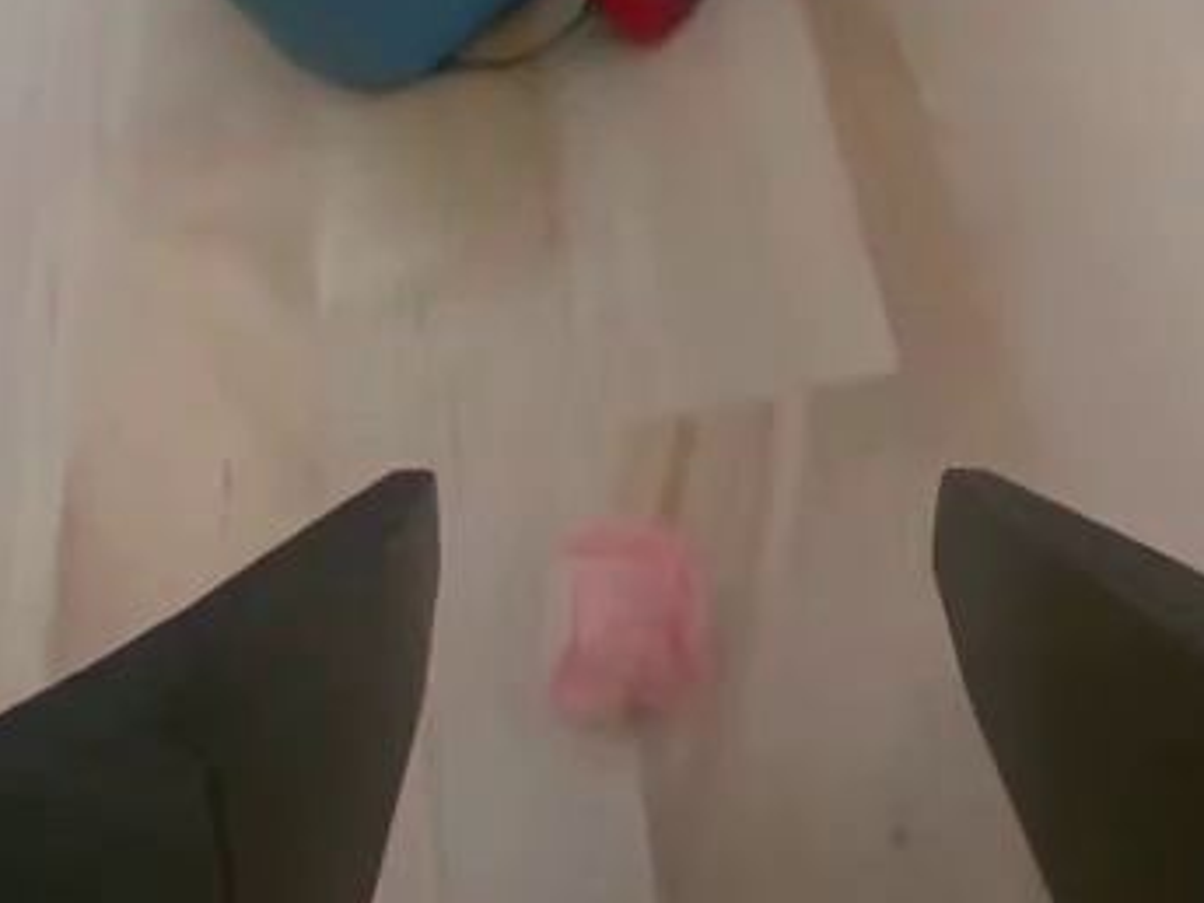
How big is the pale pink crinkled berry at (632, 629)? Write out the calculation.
Physical size ≈ 2.9 cm
Opposite edges: (624, 727), (643, 518)
Size in the image = sqrt((643 - 624)^2 + (727 - 518)^2) = 210 px
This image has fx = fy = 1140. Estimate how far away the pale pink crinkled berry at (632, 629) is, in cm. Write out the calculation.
Distance = focal length * physical size / size in the image = 1140 * 2.9 / 210 = 15.7 cm
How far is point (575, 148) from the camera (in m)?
0.199
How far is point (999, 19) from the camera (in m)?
0.190
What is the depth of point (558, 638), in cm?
14.6
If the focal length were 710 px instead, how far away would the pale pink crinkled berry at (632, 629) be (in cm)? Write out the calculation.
Distance = focal length * physical size / size in the image = 710 * 2.9 / 210 = 9.8 cm
